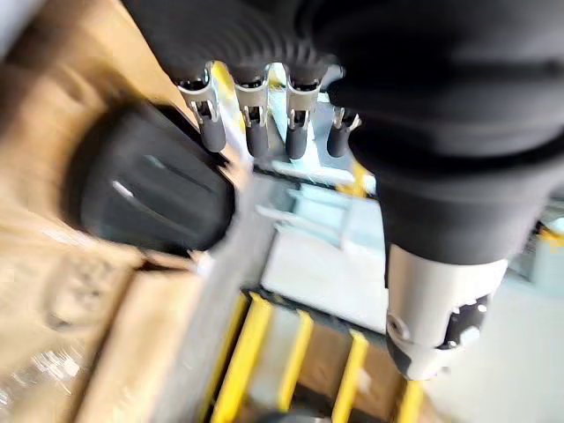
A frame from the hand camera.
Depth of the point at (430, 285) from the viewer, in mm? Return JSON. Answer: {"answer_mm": 66}
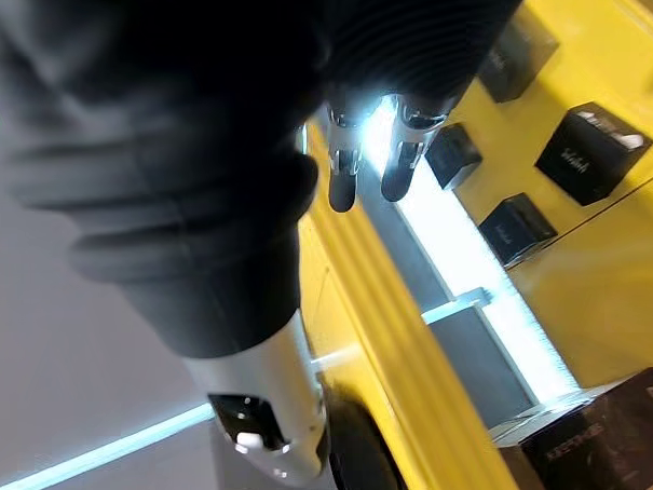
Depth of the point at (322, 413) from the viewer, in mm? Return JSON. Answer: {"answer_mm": 114}
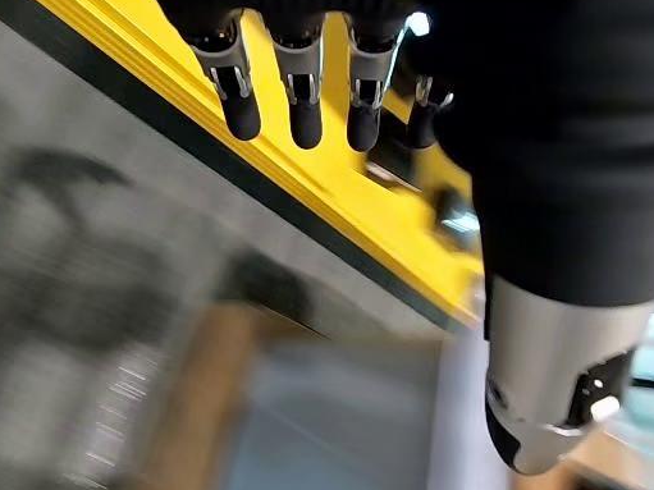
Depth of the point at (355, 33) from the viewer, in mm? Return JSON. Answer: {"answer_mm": 118}
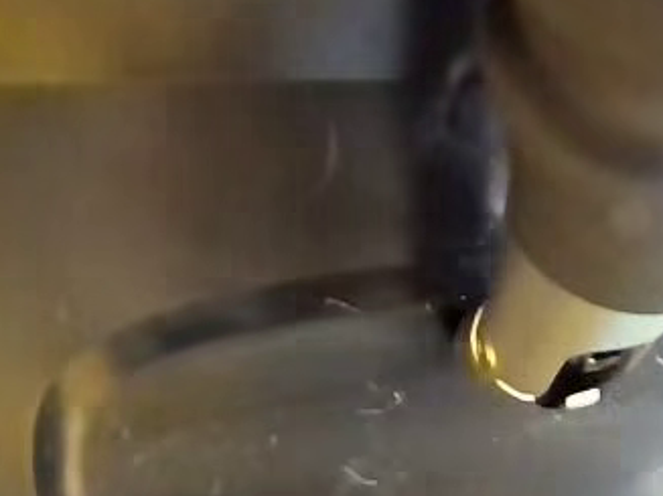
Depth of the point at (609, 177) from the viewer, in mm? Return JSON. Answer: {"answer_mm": 68}
